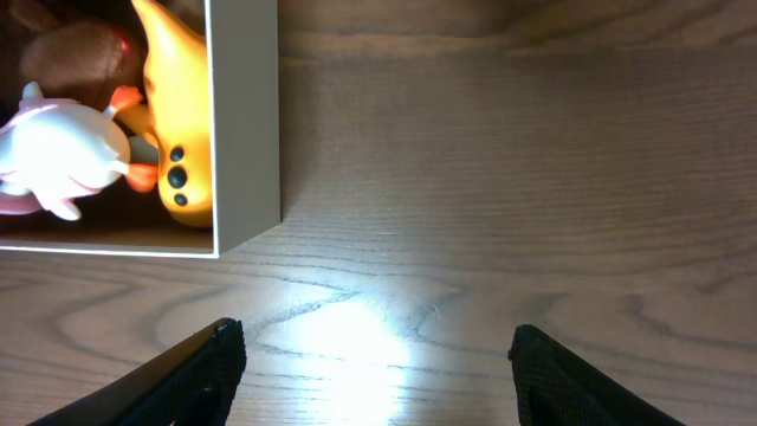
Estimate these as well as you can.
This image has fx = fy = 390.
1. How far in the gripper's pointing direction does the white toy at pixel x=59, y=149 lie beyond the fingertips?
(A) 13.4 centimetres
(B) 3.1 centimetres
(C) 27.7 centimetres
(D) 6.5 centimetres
A
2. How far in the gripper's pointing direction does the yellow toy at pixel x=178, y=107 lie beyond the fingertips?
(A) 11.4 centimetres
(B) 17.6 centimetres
B
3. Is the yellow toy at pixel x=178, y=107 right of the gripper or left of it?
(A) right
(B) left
B
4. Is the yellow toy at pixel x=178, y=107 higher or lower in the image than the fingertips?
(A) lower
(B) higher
B
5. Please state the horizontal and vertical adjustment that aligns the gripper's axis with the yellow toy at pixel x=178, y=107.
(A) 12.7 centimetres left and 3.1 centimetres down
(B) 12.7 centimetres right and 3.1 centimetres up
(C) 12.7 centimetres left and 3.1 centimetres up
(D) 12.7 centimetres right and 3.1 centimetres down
C
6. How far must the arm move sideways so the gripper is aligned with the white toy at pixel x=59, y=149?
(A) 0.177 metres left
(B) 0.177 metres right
A
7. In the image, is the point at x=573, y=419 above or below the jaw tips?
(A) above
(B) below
B
